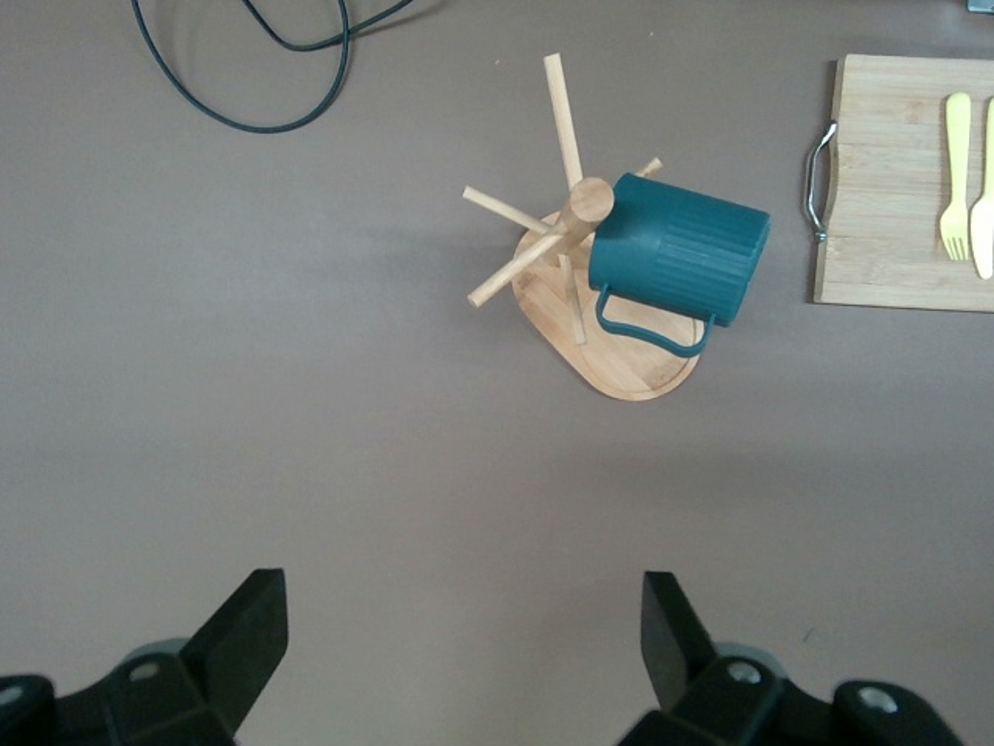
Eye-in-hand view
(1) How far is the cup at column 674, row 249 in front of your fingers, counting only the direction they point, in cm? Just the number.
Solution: 21.3
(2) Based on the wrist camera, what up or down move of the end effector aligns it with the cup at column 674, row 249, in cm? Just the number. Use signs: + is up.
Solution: +12.3
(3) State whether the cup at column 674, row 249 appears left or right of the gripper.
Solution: right
